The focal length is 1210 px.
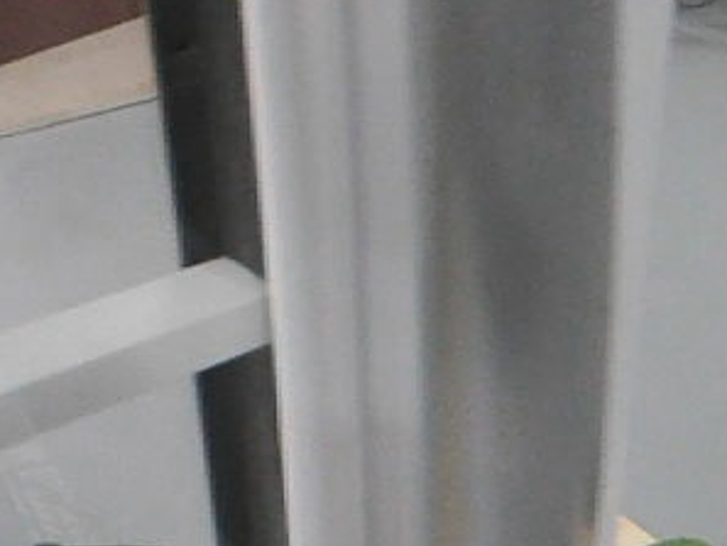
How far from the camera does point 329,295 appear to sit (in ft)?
0.621

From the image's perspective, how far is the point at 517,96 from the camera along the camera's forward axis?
0.165m

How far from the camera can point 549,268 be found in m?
0.178

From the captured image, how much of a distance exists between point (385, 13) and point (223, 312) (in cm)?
5.9

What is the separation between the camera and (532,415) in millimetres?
188

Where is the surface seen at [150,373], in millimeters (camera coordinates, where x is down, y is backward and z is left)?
(16, -196, 34)

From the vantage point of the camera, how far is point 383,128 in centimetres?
17.3

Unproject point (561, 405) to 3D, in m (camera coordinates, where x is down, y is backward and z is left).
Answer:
(0.021, -0.187, -0.031)

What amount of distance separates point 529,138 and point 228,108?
0.047 meters

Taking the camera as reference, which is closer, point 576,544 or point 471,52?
point 471,52

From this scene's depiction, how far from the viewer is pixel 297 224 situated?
0.602 ft

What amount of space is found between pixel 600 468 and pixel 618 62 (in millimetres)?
70

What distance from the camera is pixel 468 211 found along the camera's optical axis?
178mm

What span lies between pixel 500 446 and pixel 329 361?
31 mm

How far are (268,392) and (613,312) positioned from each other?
0.196ft

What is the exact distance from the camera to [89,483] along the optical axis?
20.1 cm

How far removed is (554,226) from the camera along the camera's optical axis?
0.176m

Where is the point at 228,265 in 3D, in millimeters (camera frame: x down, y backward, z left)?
(-1, -199, 22)
